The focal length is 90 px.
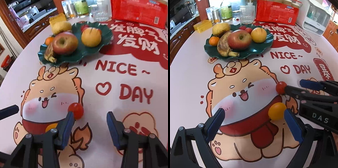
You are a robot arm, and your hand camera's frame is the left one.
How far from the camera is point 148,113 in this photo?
0.119m

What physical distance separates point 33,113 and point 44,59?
5.61 inches

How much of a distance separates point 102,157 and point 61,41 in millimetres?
253

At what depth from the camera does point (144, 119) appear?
4.62 inches

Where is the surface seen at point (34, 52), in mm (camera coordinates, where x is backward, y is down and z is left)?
(-325, -138, 217)

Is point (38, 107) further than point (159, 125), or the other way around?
point (38, 107)

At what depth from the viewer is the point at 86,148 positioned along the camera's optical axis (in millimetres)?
118

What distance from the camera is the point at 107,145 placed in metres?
0.113

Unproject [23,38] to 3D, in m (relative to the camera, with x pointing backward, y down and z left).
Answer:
(-0.865, -0.623, 0.819)

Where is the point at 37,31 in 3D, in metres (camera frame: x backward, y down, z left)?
(-1.107, -0.855, 0.769)

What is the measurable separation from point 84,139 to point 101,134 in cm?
3.1

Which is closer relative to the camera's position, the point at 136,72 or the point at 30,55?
the point at 136,72

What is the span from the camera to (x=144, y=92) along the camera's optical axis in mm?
140

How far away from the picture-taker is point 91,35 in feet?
0.620

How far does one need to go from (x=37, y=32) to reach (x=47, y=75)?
54.42 inches

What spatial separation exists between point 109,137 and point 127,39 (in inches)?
10.58

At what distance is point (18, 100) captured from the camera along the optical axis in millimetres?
210

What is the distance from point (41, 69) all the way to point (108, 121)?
23.7 cm

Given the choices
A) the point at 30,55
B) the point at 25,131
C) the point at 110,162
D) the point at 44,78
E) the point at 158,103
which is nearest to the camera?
the point at 110,162

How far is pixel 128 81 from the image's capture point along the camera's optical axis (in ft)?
0.525

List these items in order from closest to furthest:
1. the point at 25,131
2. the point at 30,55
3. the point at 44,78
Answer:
the point at 25,131 < the point at 44,78 < the point at 30,55

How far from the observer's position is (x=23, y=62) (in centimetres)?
31.5

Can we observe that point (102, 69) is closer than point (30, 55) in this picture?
Yes
